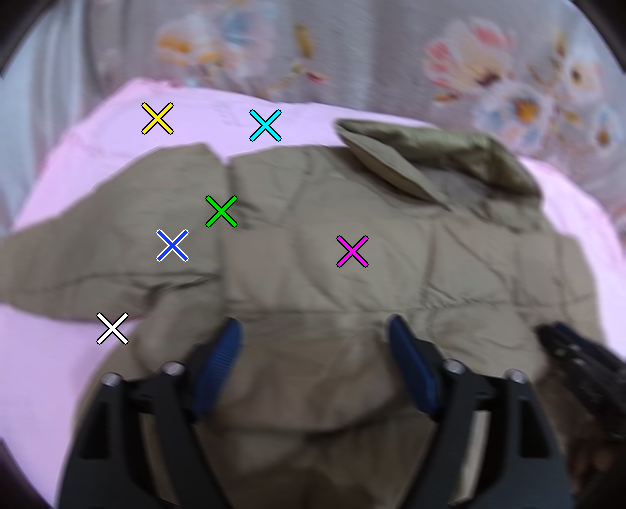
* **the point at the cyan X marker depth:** 32.1 cm.
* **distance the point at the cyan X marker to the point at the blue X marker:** 25.8 cm.
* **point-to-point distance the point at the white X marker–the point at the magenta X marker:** 17.8 cm.
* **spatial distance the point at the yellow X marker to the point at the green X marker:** 26.3 cm.
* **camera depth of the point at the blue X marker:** 14.6 cm.
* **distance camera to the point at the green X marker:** 17.0 cm.
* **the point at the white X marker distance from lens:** 11.9 cm.
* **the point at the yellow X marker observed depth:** 26.8 cm.
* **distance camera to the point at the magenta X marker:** 15.4 cm.
